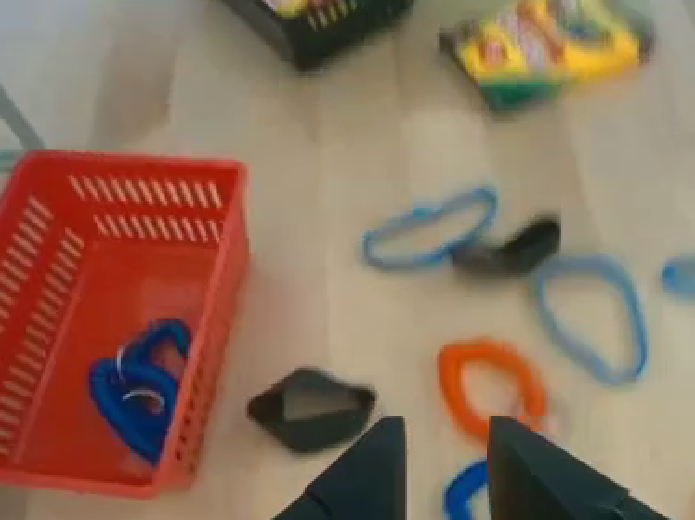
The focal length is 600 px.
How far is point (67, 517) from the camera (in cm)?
26.7
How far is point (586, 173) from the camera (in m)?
0.328
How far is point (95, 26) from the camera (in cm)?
40.5
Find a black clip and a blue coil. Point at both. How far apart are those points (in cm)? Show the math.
Black clip: pixel (309, 407), depth ≈ 26.2 cm
Blue coil: pixel (142, 379), depth ≈ 27.2 cm
Difference across the image ≈ 7.8 cm
Depth difference = 27.2 - 26.2 = 1.0 cm
Distance = sqrt(difference across the image^2 + depth difference^2) = sqrt(7.8^2 + 1.0^2) = 7.9 cm
